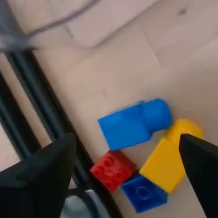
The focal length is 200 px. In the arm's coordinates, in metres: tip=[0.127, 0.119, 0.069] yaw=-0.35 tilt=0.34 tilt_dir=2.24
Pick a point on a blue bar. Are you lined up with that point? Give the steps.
Blue bar: at (132, 123)
Going straight down, the gripper lands at: (141, 122)
Error right in the picture ≈ -0.007 m
Error up in the picture ≈ -0.001 m
Picture right, in the arm's axes = (cos(yaw), sin(yaw)) = (cos(-0.35), sin(-0.35)) = (0.939, -0.343)
Picture up, in the arm's axes = (-sin(yaw), cos(yaw)) = (0.343, 0.939)
Move = error right × picture right + error up × picture up = -0.007 × (0.939, -0.343) + (-0.001) × (0.343, 0.939) = (-0.007, 0.001) m
New position = tip + move = (0.127, 0.119) + (-0.007, 0.001) = (0.120, 0.120) m
Distance to move = √((-0.007)² + 0.001²) = 0.007 m
Lined up (within 0.02 m)? 0.007 < 0.02, so yes
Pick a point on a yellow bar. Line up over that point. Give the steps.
Yellow bar: at (171, 159)
Going straight down, the gripper lands at: (141, 122)
Error right in the picture ≈ 0.025 m
Error up in the picture ≈ -0.029 m
Picture right, in the arm's axes = (cos(yaw), sin(yaw)) = (cos(-0.35), sin(-0.35)) = (0.939, -0.343)
Picture up, in the arm's axes = (-sin(yaw), cos(yaw)) = (0.343, 0.939)
Move = error right × picture right + error up × picture up = 0.025 × (0.939, -0.343) + (-0.029) × (0.343, 0.939) = (0.014, -0.036) m
New position = tip + move = (0.127, 0.119) + (0.014, -0.036) = (0.141, 0.083) m
Distance to move = √(0.014² + (-0.036)²) = 0.039 m
Lined up already (within 0.02 m)? 0.039 ≥ 0.02, so no
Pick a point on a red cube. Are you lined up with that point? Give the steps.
Red cube: at (111, 169)
Going straight down, the gripper lands at: (141, 122)
Error right in the picture ≈ -0.029 m
Error up in the picture ≈ -0.051 m
Picture right, in the arm's axes = (cos(yaw), sin(yaw)) = (cos(-0.35), sin(-0.35)) = (0.939, -0.343)
Picture up, in the arm's axes = (-sin(yaw), cos(yaw)) = (0.343, 0.939)
Move = error right × picture right + error up × picture up = -0.029 × (0.939, -0.343) + (-0.051) × (0.343, 0.939) = (-0.045, -0.038) m
New position = tip + move = (0.127, 0.119) + (-0.045, -0.038) = (0.082, 0.081) m
Distance to move = √((-0.045)² + (-0.038)²) = 0.059 m
Lined up (within 0.02 m)? 0.059 ≥ 0.02, so no
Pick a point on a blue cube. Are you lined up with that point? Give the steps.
Blue cube: at (143, 193)
Going straight down, the gripper lands at: (141, 122)
Error right in the picture ≈ 0.002 m
Error up in the picture ≈ -0.067 m
Picture right, in the arm's axes = (cos(yaw), sin(yaw)) = (cos(-0.35), sin(-0.35)) = (0.939, -0.343)
Picture up, in the arm's axes = (-sin(yaw), cos(yaw)) = (0.343, 0.939)
Move = error right × picture right + error up × picture up = 0.002 × (0.939, -0.343) + (-0.067) × (0.343, 0.939) = (-0.021, -0.064) m
New position = tip + move = (0.127, 0.119) + (-0.021, -0.064) = (0.106, 0.055) m
Distance to move = √((-0.021)² + (-0.064)²) = 0.067 m
Lined up (within 0.02 m)? 0.067 ≥ 0.02, so no
